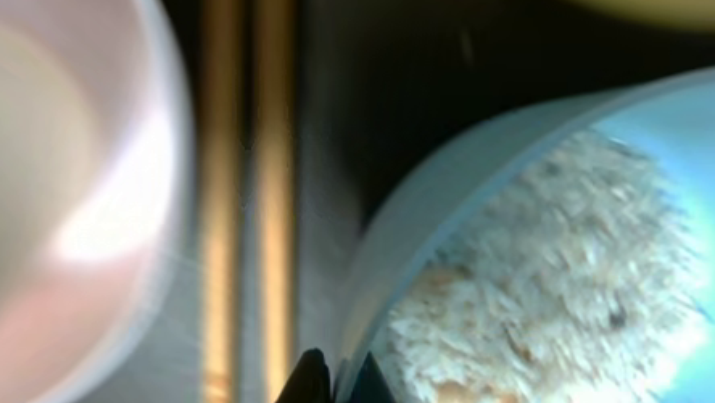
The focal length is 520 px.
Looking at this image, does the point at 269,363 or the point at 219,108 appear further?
the point at 269,363

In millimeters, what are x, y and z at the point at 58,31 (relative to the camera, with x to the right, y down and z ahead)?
(-73, -42, 124)

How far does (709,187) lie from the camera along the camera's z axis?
11.6 cm

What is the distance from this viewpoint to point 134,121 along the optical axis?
13.0 centimetres

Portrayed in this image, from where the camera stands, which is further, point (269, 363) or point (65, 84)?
point (269, 363)

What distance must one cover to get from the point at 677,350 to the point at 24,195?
167 mm

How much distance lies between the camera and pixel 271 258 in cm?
14.1

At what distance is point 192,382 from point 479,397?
8.1cm

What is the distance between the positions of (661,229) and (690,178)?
0.042 ft

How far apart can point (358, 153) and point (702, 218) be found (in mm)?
79

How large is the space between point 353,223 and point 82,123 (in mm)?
75

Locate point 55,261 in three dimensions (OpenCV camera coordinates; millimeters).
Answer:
(-83, 17, 139)

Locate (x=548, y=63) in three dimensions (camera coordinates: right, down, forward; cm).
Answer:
(4.7, -3.4, 13.1)

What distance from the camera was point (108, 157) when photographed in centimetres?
13.2

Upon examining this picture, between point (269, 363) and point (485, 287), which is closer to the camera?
point (485, 287)

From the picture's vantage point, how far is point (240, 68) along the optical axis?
12.7 cm

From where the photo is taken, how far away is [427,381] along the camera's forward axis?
123mm

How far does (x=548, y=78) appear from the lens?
5.20 inches

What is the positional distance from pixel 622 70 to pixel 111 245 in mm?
140

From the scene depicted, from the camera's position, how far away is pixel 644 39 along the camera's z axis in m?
0.130

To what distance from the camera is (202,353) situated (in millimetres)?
148
